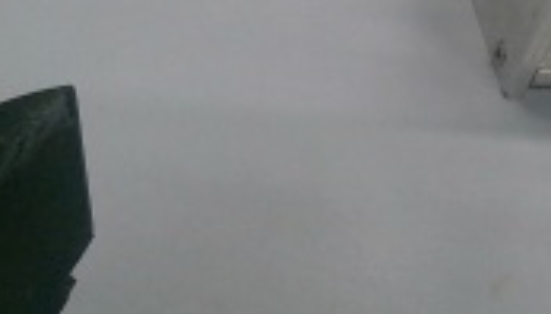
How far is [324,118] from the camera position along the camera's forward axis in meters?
0.205

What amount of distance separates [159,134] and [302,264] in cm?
5.5

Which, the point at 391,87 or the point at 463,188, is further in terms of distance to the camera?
the point at 391,87

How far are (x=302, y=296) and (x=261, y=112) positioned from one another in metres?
0.059

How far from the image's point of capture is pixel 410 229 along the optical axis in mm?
185

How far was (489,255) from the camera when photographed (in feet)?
0.598

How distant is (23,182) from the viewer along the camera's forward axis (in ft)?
0.255

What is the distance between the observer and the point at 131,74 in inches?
8.24

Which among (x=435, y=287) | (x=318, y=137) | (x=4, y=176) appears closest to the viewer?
(x=4, y=176)

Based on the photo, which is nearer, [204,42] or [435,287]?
[435,287]

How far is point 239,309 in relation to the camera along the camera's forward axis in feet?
0.551

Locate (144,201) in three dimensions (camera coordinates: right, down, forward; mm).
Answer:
(-33, 11, 183)

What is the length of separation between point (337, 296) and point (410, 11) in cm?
11.3

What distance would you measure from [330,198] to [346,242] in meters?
0.014

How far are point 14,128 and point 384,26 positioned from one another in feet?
0.560

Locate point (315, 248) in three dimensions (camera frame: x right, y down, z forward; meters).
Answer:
(0.011, 0.023, 0.179)

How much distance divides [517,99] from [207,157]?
102mm

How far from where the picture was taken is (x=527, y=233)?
18.7cm

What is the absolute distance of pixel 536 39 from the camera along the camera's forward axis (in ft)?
0.645

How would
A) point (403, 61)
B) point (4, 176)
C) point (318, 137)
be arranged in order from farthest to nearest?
1. point (403, 61)
2. point (318, 137)
3. point (4, 176)

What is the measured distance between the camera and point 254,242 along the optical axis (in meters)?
0.179

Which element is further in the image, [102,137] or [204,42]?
[204,42]

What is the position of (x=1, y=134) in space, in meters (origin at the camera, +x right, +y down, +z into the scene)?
(-0.030, -0.003, 0.079)
